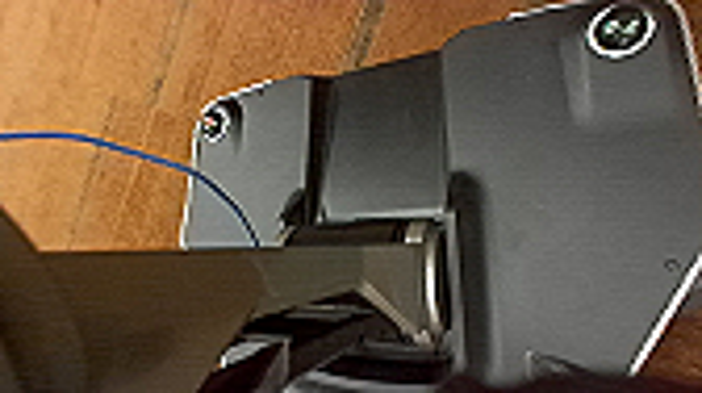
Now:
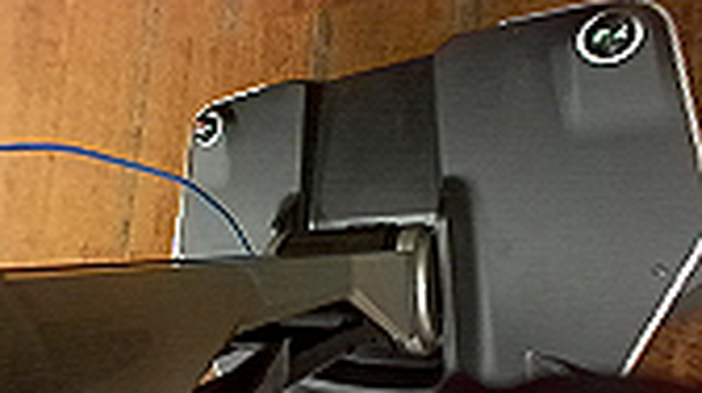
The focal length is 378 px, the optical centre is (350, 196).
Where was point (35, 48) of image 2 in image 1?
out of view
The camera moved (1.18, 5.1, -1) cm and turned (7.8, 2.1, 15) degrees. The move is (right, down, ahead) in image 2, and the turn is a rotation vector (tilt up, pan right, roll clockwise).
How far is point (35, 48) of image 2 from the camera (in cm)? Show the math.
Same point in image 1: out of view, so can't triangulate
Estimated depth ~ 139.5 cm
